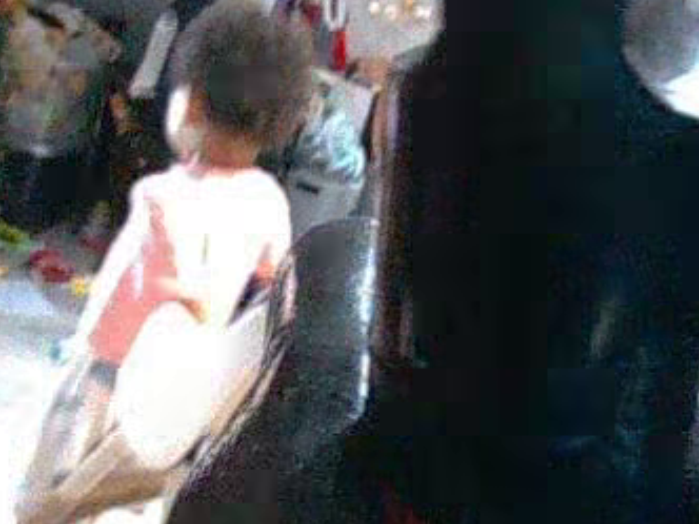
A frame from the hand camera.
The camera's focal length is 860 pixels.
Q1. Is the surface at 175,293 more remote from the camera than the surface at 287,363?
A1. Yep.

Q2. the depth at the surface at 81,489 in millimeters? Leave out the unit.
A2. 1051

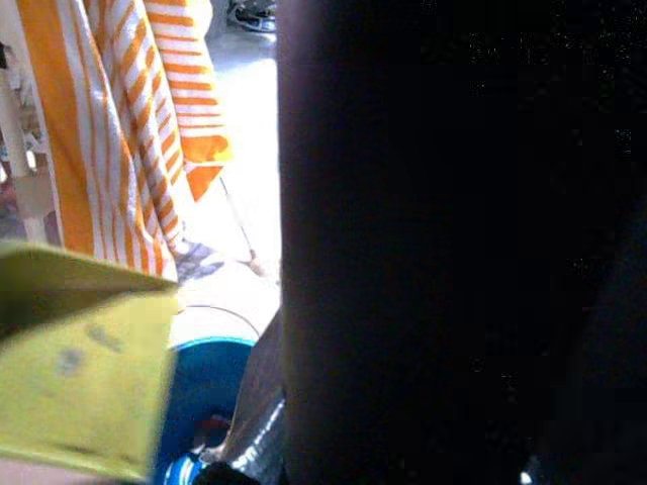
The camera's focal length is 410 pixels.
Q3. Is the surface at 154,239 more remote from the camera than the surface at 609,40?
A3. Yep.

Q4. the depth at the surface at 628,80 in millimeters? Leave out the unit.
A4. 44

